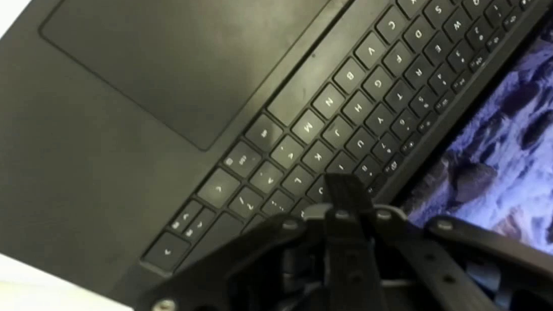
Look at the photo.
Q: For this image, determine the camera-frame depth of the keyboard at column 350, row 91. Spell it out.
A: Twenty-two centimetres
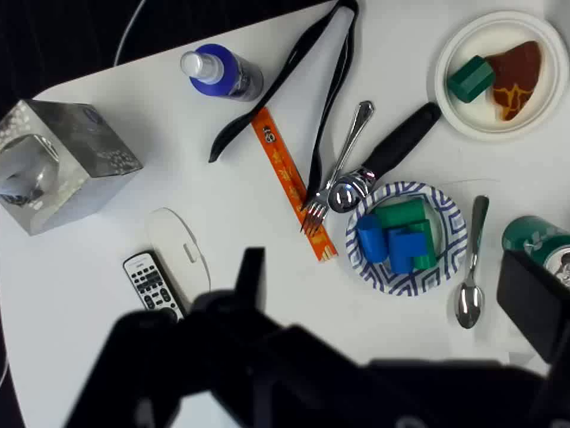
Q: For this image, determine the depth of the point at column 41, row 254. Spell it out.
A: Sixty-six centimetres
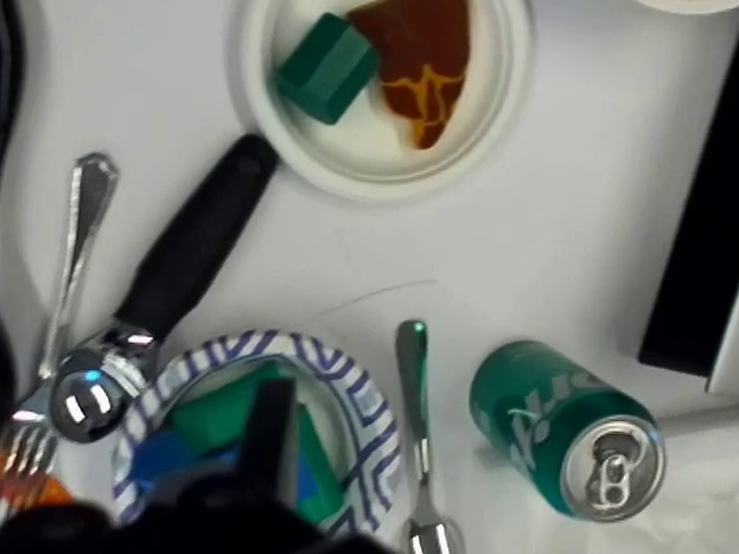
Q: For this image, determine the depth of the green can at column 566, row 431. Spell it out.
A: Forty centimetres
